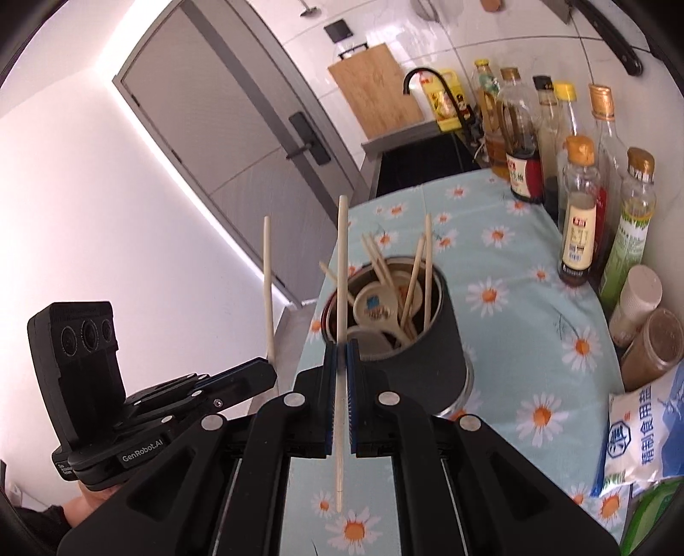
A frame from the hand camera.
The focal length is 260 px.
1. Point to the utensil holder.
(428,350)
2. Measure the straight-line distance from the surface at (126,238) to the surface at (421,380).
Around 1438 millimetres
3. Locate the daisy-cloth desk with one point.
(513,256)
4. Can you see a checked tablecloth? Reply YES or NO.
NO
